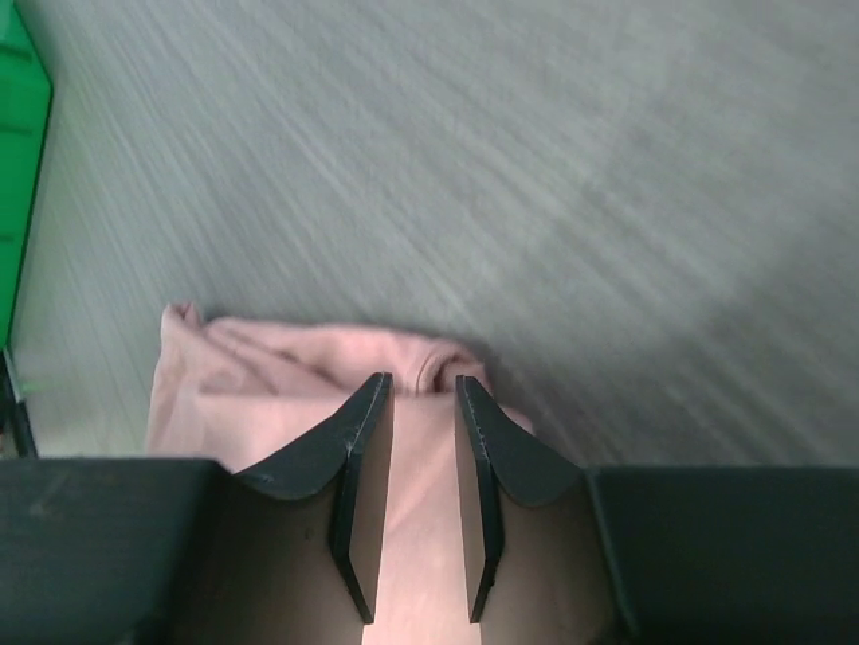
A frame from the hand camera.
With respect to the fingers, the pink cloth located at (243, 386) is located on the left.
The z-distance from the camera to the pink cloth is 23.4 centimeters.
